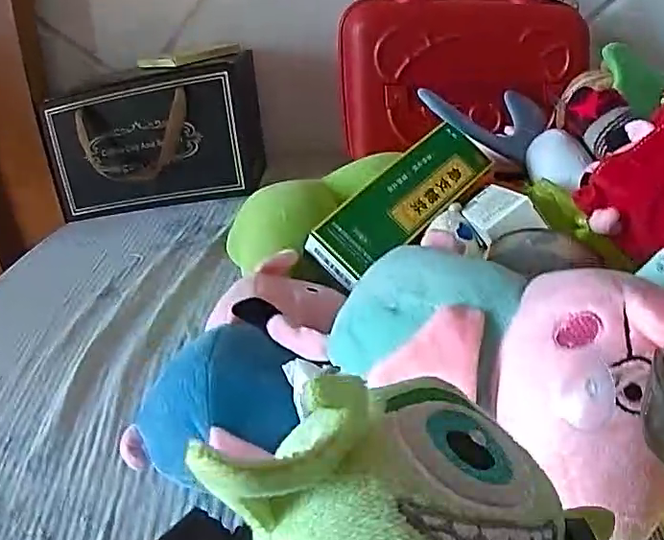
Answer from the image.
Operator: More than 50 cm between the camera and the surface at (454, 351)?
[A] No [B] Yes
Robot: A
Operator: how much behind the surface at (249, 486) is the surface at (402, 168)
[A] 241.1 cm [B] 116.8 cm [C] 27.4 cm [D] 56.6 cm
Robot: C
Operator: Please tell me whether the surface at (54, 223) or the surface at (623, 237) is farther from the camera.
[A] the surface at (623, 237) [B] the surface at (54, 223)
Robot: B
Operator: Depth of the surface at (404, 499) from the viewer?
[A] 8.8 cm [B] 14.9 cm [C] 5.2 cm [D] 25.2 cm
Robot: A
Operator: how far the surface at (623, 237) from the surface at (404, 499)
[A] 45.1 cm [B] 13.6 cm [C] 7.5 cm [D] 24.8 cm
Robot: D
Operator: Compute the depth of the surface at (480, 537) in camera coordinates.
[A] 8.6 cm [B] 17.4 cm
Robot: A
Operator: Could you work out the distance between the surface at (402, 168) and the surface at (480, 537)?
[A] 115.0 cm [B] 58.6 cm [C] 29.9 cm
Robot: C
